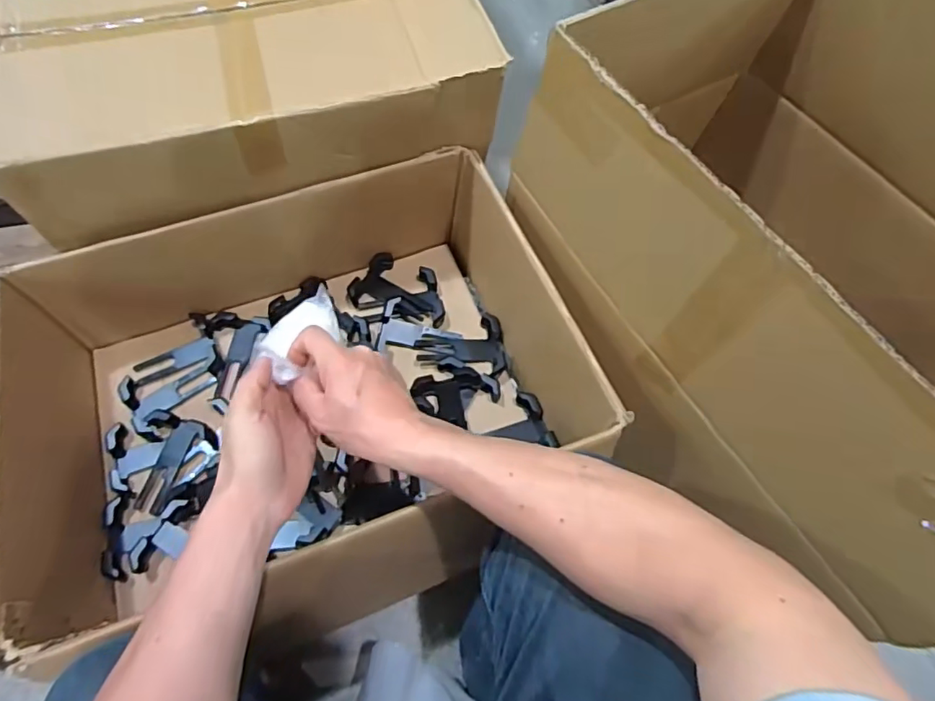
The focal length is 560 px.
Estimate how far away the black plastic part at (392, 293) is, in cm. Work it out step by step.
Edges: (347, 299), (442, 299)
True size ≈ 13.8 cm
Size in the image = 442 − 347 = 95 px
Depth = focal length × true size / size in the image = 560 × 13.8 / 95 = 81.3 cm
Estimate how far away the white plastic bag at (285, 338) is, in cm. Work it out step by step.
Edges: (255, 361), (331, 298)
True size ≈ 8.9 cm
Size in the image = √((331 − 255)² + (361 − 298)²) = 99 px
Depth = focal length × true size / size in the image = 560 × 8.9 / 99 = 50.3 cm
